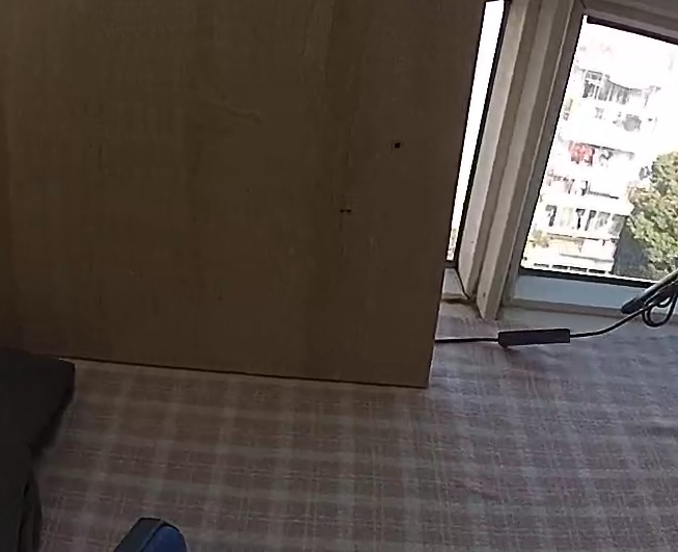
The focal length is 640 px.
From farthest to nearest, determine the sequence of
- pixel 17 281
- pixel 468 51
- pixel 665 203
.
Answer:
pixel 665 203, pixel 17 281, pixel 468 51

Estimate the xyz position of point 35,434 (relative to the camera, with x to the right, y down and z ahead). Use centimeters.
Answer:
(-23.5, 11.3, 43.4)

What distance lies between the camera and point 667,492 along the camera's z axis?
0.453 meters

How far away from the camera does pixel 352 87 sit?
464 mm

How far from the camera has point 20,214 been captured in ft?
1.671

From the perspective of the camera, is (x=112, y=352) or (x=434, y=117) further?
(x=112, y=352)

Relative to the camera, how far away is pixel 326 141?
480mm

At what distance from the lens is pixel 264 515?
0.430 m

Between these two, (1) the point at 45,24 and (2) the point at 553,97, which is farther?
(2) the point at 553,97

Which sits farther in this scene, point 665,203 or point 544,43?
point 665,203

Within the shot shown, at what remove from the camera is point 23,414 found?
0.442 meters

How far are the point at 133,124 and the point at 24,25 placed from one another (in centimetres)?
13.6

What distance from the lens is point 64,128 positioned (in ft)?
1.586

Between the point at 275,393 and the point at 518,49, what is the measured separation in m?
0.364

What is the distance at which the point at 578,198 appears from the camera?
0.632 meters

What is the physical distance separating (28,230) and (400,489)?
1.258 ft

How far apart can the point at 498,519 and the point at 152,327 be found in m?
0.329

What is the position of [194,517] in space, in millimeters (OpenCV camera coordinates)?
(-108, 169, 425)

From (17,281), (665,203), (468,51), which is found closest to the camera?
(468,51)

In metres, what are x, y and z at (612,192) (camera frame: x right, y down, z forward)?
(0.285, -0.092, 0.624)

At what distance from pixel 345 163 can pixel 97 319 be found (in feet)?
0.847

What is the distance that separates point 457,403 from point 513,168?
0.222 meters

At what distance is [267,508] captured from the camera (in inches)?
17.16
